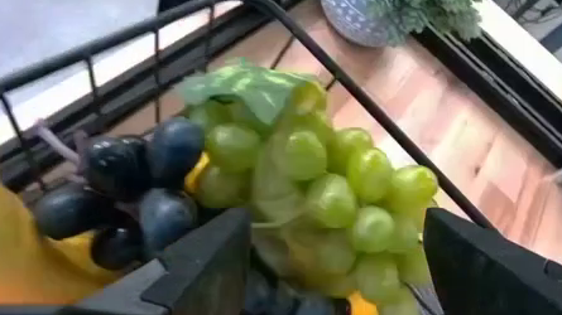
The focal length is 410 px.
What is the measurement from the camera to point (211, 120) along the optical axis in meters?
0.13

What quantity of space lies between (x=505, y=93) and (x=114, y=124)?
14.74 inches

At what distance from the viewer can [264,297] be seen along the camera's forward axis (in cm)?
15.1

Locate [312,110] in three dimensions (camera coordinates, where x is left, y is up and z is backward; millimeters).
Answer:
(-10, 15, -127)

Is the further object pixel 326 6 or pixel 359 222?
pixel 326 6

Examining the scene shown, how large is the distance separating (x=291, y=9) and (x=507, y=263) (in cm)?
34.5

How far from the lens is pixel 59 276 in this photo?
0.478ft

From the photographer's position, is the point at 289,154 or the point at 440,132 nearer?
the point at 289,154

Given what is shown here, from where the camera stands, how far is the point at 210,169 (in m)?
0.14

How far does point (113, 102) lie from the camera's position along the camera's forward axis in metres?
0.27

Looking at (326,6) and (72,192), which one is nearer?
(72,192)

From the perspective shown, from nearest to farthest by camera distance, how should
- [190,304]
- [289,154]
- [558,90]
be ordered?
[190,304] < [289,154] < [558,90]

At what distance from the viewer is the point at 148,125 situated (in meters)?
0.28

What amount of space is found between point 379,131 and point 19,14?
129.4 centimetres

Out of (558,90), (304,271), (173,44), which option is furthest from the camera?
(558,90)

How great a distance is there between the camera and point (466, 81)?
42.0 centimetres

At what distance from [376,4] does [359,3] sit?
1.11 inches

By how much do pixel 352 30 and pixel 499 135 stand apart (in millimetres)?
189

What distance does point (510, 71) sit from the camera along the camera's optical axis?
0.43 meters

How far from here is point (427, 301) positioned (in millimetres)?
286

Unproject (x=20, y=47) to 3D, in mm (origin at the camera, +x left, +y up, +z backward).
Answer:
(732, 312, -1194)

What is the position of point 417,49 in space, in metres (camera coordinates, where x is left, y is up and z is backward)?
(-0.143, 0.113, -0.418)

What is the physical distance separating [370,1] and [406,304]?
0.26 m
